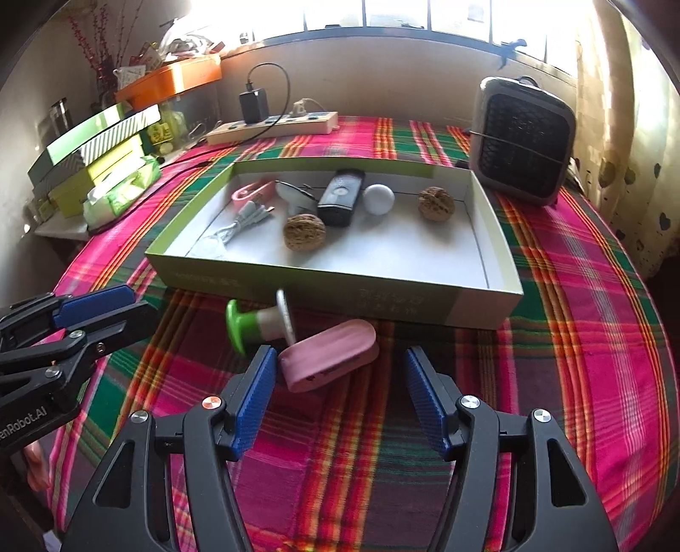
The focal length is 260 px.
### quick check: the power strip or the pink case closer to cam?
pink case

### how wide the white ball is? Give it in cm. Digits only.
2.6

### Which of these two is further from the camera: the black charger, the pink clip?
black charger

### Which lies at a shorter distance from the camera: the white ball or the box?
box

